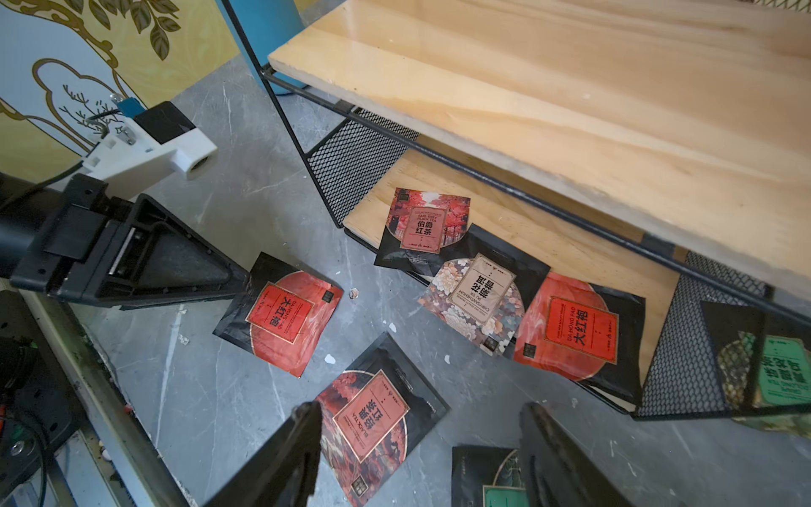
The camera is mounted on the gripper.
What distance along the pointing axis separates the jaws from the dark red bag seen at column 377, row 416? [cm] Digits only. 9
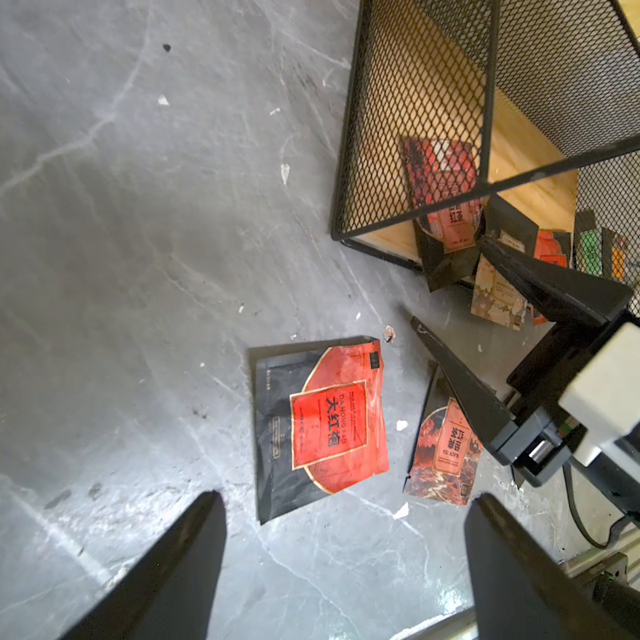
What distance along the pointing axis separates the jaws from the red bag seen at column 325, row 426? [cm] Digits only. 9
